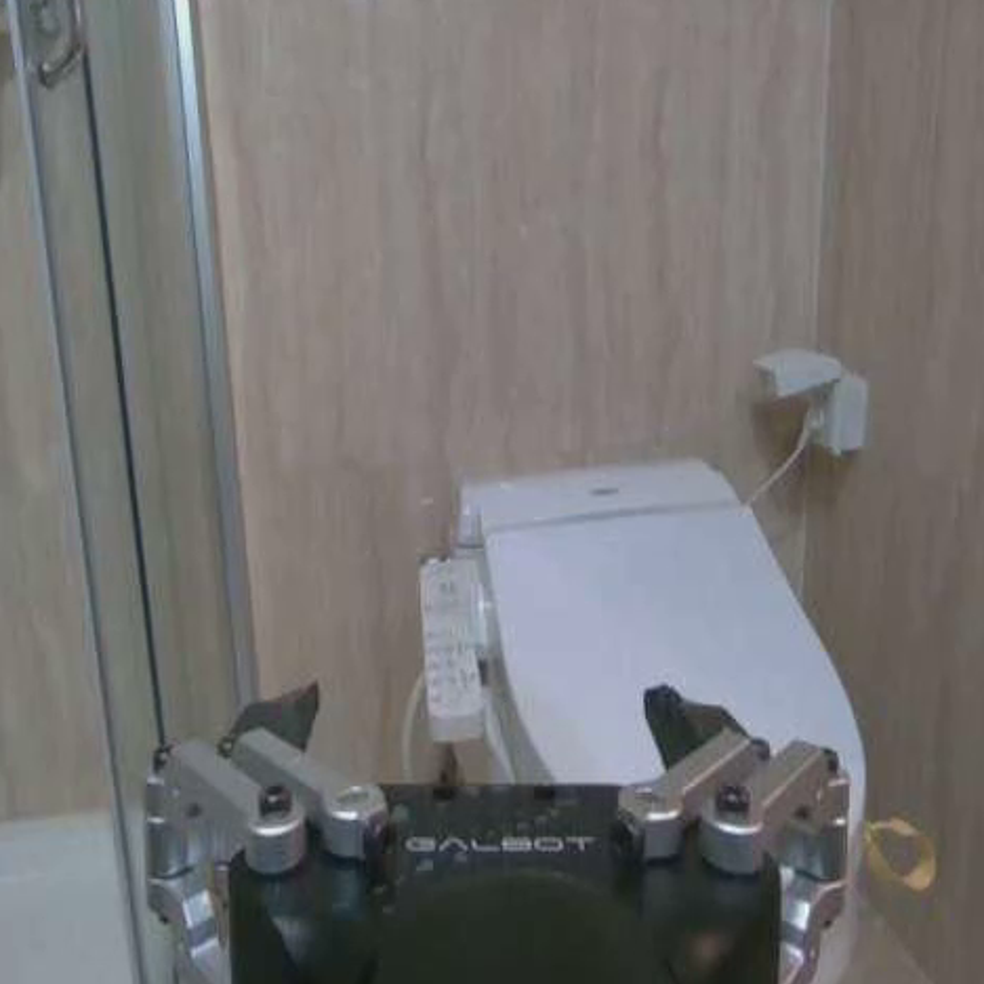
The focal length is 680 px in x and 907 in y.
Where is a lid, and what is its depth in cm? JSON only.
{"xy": [621, 604], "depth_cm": 84.9}
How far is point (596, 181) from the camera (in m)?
1.182
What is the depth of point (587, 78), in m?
1.160
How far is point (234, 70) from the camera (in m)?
1.135
